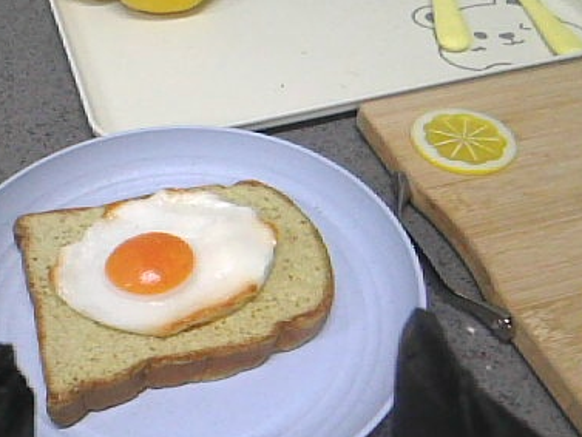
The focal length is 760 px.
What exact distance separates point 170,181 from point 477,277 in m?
0.17

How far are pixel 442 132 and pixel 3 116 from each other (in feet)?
0.89

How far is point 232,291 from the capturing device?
33.5 centimetres

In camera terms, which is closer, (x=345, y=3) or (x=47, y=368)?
(x=47, y=368)

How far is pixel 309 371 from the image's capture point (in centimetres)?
34.1

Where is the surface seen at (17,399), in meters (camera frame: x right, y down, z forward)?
(-0.037, 0.024, 0.099)

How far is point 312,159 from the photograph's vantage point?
0.41 metres

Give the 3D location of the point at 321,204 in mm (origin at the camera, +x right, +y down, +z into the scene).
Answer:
(16, -7, 404)

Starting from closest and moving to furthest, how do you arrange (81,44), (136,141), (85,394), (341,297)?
(85,394) < (341,297) < (136,141) < (81,44)

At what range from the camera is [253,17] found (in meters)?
0.57

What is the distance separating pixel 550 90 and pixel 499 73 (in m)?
0.03

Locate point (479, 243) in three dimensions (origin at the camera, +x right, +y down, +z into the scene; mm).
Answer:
(93, 12, 387)

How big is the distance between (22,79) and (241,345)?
0.929ft

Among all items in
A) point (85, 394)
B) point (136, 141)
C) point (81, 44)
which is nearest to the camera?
point (85, 394)

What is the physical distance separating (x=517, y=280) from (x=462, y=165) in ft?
0.27

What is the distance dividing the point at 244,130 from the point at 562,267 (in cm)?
19.6

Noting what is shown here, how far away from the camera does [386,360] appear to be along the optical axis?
1.100ft

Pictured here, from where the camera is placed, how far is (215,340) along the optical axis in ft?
1.07

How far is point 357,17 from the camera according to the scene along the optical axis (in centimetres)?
57.7

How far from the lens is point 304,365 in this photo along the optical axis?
34.4 centimetres

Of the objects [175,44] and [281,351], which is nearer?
[281,351]

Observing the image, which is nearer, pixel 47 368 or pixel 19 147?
pixel 47 368

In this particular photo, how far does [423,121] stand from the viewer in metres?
0.46
